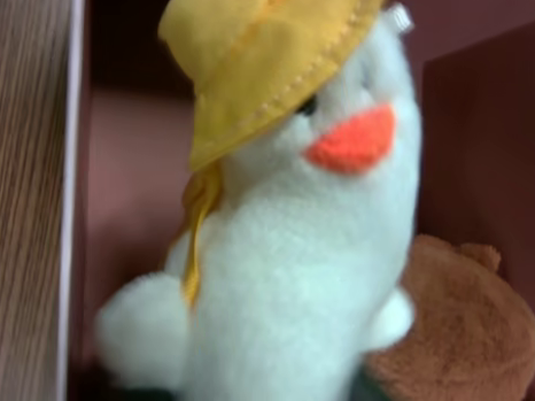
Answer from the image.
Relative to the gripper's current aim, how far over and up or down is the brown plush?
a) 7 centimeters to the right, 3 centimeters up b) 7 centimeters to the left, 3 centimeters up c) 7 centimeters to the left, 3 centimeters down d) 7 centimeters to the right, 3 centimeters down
d
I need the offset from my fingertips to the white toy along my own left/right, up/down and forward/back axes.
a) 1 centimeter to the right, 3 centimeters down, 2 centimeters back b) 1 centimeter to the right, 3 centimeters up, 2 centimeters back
b
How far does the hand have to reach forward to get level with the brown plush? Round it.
2 centimeters.
